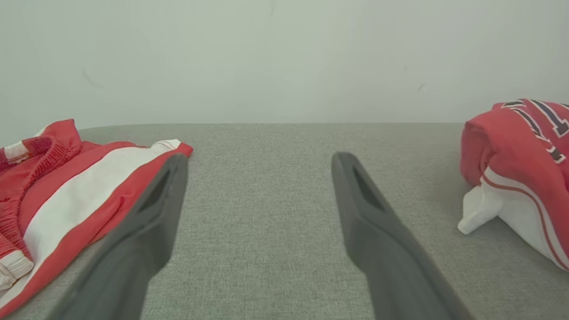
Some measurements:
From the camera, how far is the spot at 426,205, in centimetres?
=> About 31.2 cm.
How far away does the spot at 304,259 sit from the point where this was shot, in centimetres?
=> It's roughly 25.6 cm from the lens.
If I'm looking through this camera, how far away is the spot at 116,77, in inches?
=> 22.5 in.
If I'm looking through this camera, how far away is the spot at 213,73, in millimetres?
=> Approximately 587 mm.
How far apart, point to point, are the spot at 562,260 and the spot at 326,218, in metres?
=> About 0.163 m apart.
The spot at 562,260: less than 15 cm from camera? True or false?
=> False
